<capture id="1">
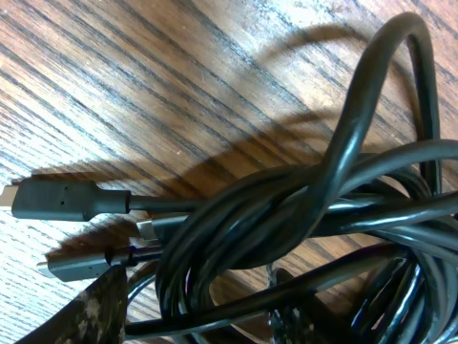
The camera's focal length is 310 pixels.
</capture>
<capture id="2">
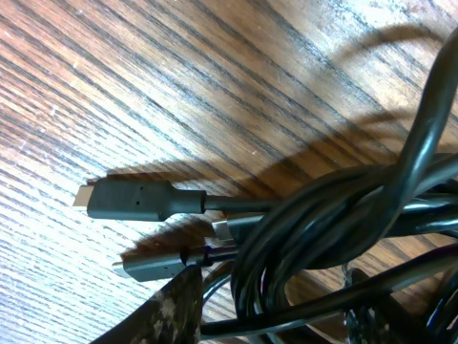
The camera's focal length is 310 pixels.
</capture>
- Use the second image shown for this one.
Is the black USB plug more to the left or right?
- left
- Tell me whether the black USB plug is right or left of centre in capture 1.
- left
